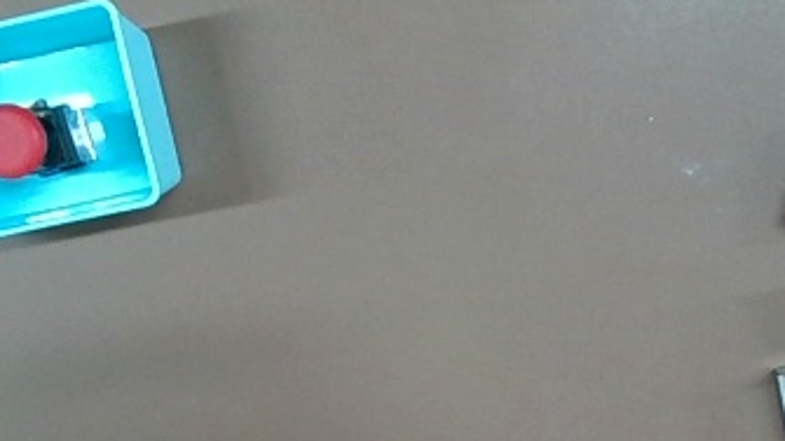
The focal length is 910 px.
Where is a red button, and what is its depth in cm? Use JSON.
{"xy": [5, 132], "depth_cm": 46.6}
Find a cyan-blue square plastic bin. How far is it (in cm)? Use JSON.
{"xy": [85, 57], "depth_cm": 53.3}
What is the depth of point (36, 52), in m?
0.526
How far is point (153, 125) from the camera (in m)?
0.499
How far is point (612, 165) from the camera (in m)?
0.539
